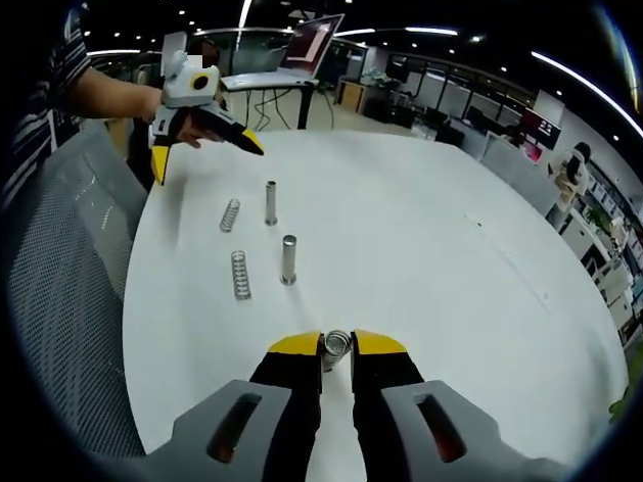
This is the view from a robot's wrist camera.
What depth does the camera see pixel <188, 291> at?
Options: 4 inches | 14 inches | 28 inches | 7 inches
7 inches
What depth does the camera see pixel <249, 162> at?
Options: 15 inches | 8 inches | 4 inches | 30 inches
15 inches
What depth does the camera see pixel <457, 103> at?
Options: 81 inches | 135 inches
135 inches
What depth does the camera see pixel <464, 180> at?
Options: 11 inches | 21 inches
21 inches
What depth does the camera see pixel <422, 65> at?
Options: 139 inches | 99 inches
139 inches
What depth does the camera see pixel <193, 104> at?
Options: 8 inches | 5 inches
8 inches
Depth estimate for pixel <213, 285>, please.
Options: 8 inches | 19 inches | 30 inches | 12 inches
8 inches
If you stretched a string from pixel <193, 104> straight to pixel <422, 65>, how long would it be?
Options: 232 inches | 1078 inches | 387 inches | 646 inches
232 inches
